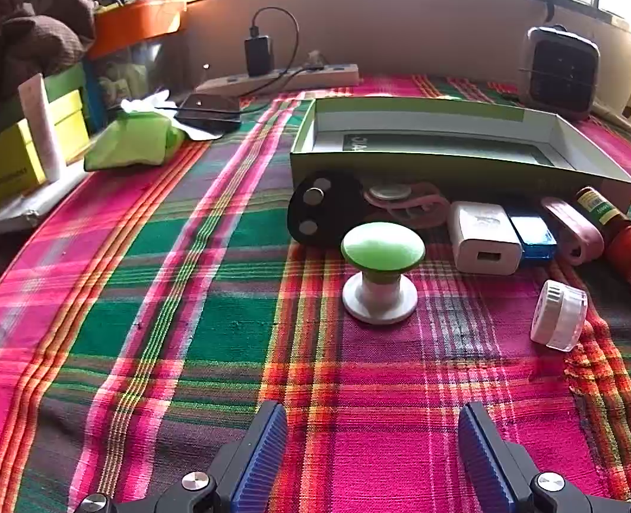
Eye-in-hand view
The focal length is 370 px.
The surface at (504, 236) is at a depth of 16.2 cm.
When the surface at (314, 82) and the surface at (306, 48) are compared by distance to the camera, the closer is the surface at (314, 82).
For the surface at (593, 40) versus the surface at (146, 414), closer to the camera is the surface at (146, 414).
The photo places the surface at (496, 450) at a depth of 7.3 cm.
